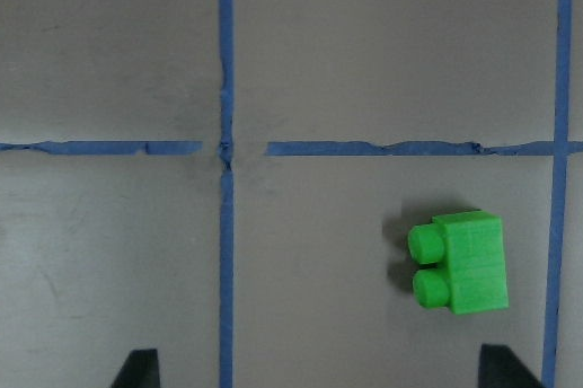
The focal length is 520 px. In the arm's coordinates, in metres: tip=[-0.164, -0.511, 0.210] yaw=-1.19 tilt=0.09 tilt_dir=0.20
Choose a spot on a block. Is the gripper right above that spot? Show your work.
Block: pixel (457, 248)
Where the gripper would land: (290, 243)
Error right in the image ≈ 0.109 m
Error up in the image ≈ -0.002 m
Image right, in the arm's axes = (cos(yaw), sin(yaw)) = (cos(-1.19), sin(-1.19)) = (0.372, -0.928)
Image up, in the arm's axes = (-sin(yaw), cos(yaw)) = (0.928, 0.372)
Move = error right × image right + error up × image up = 0.109 × (0.372, -0.928) + (-0.002) × (0.928, 0.372) = (0.039, -0.102) m
Target = tip + move = (-0.164, -0.511) + (0.039, -0.102) = (-0.125, -0.613) m
Length of the move = √(0.039² + (-0.102)²) = 0.109 m
Lined up (within 0.02 m)? 0.109 ≥ 0.02, so no
